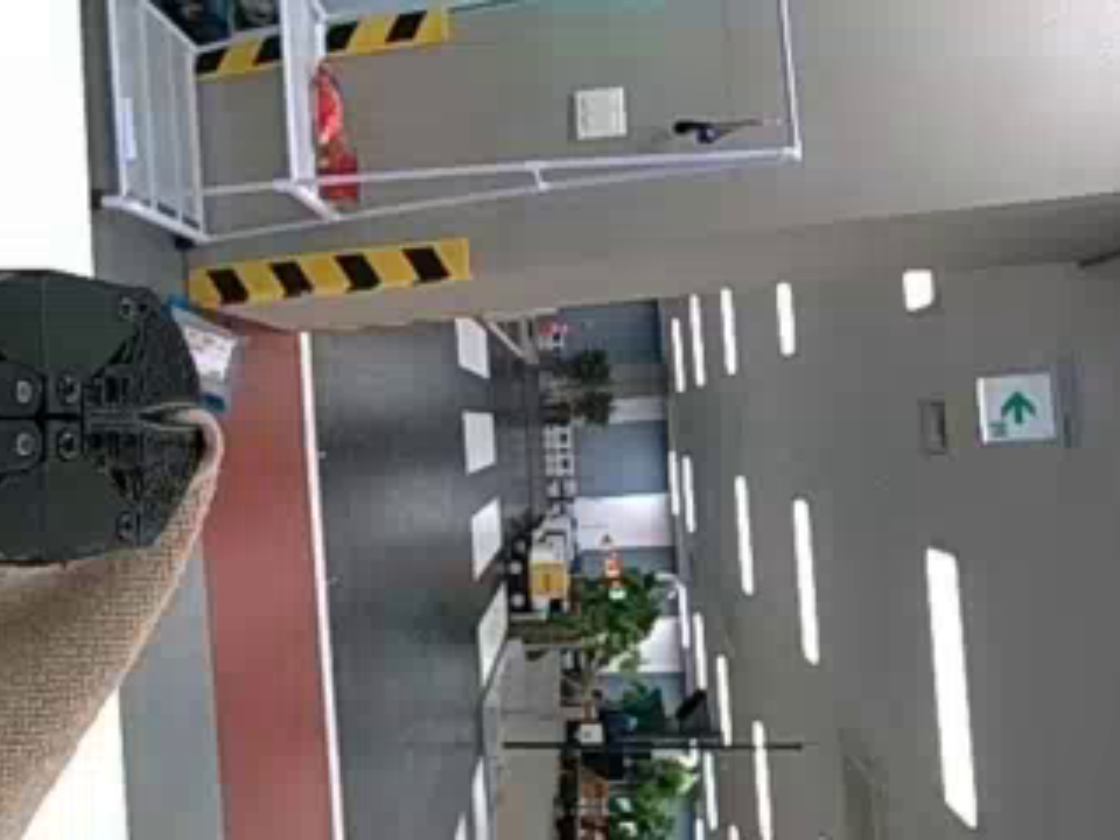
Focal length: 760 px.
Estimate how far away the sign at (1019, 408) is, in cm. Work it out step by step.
Real size ≈ 23.2 cm
Opposite edges: (982, 412), (1055, 405)
Size in the image = sqrt((1055 - 982)^2 + (412 - 405)^2) = 73 px
Depth = focal length * real size / size in the image = 760 * 23.2 / 73 = 241.5 cm
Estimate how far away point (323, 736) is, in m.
2.933
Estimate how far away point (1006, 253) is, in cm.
224.8
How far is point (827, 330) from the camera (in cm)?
508.1
